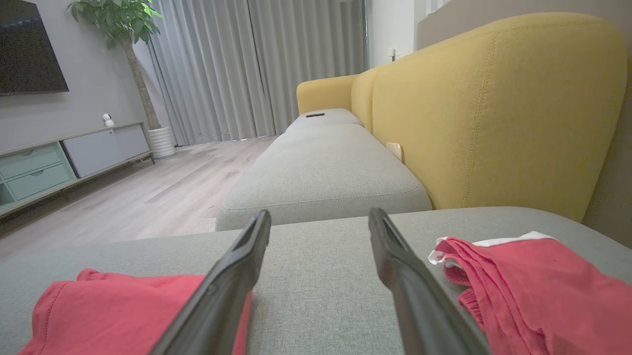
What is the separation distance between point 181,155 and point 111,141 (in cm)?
89.7

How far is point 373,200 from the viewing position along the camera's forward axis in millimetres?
580

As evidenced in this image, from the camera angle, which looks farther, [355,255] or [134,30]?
[134,30]

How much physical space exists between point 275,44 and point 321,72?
2.333 ft

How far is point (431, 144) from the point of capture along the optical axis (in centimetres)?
61.6

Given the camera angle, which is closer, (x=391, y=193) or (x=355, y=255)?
(x=355, y=255)

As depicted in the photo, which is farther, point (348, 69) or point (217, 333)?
point (348, 69)

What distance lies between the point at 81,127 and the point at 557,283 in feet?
10.981

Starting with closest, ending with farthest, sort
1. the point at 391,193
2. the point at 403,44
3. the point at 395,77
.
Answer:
the point at 391,193
the point at 395,77
the point at 403,44

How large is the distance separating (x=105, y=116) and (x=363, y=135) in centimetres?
290.8

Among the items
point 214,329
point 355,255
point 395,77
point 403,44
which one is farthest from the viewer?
point 403,44

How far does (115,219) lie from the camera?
1.470 m

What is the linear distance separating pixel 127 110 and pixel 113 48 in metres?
0.688

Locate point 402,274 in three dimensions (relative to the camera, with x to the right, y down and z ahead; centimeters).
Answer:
(2.6, 2.4, 7.5)

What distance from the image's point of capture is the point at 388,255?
0.082 m

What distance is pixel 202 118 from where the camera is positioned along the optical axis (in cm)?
367.3

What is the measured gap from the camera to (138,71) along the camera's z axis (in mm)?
2798

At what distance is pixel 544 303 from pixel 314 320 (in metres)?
0.176

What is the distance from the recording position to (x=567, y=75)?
0.398m

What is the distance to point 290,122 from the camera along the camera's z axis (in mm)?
3650

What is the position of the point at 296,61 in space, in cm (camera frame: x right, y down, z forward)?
(-27.3, -185.7, 331.9)

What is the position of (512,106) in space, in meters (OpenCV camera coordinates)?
(0.352, -0.163, 0.427)

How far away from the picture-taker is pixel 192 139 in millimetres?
3807
